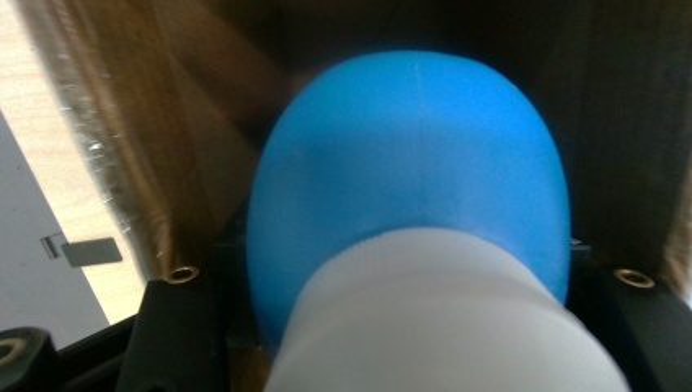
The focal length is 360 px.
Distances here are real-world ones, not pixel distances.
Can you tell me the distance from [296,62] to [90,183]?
18.3 cm

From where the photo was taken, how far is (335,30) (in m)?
0.196

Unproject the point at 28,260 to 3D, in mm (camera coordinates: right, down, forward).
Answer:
(-899, 181, 995)

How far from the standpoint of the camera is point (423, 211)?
7.6cm

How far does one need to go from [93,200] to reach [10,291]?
45.64 inches

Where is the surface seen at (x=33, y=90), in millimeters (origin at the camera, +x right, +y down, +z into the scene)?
(-212, -72, 238)

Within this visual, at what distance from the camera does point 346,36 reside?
0.197 m

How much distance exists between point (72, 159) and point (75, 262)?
8.9cm

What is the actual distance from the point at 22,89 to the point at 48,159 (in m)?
0.049

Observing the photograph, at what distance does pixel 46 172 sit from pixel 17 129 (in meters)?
0.033

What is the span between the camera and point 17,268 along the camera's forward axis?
101.1 centimetres

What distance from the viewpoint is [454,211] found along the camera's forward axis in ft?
0.250

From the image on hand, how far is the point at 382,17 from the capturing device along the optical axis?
193 millimetres

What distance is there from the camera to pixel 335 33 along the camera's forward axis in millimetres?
197

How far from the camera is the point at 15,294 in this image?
3.437ft

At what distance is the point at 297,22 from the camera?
19.4 cm

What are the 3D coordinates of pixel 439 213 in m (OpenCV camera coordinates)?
(0.020, 0.004, 0.076)

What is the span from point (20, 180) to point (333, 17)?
109.8 cm
